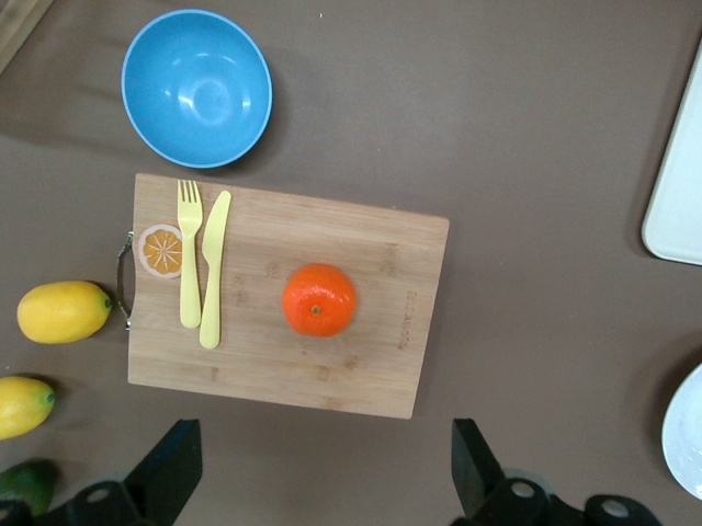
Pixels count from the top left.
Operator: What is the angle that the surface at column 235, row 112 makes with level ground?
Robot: 14°
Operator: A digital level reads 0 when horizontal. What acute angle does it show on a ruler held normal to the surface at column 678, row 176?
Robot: 89°
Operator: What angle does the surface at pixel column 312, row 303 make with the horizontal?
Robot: 7°
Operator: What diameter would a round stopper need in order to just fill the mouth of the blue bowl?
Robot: 4.9 in
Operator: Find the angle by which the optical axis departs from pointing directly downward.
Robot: 11°
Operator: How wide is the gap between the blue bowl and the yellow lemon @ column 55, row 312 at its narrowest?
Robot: 6.2 in
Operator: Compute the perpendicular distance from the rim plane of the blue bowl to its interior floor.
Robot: 1.6 in
